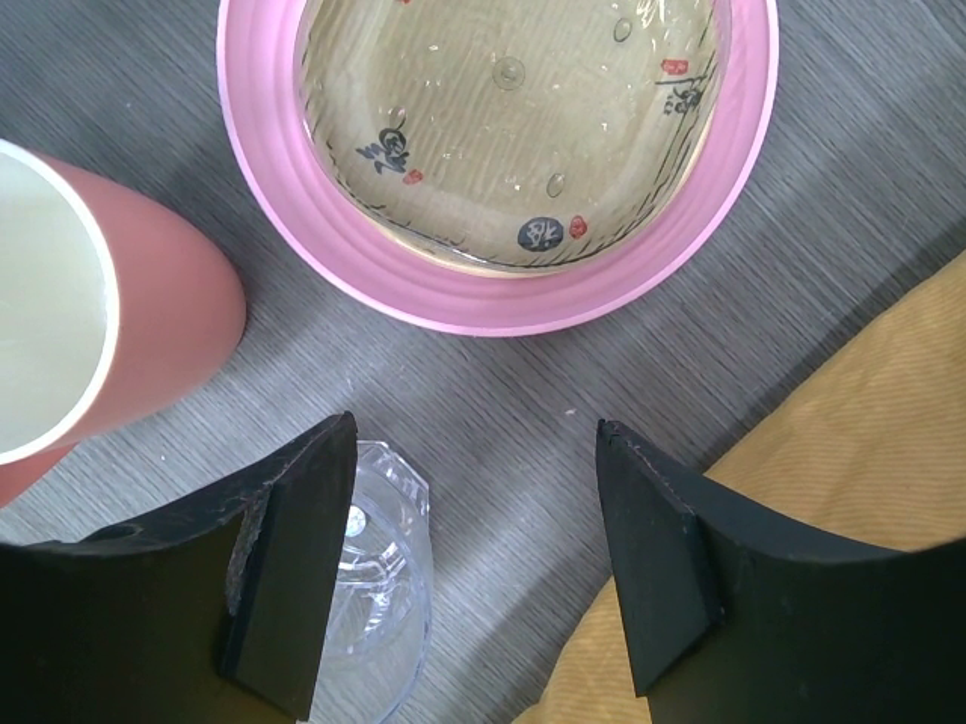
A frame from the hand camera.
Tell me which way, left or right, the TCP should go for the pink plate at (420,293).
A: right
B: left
B: left
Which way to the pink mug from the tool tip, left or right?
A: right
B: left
B: left
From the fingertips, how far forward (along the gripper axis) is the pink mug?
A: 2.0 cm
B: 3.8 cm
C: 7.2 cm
A: 2.0 cm
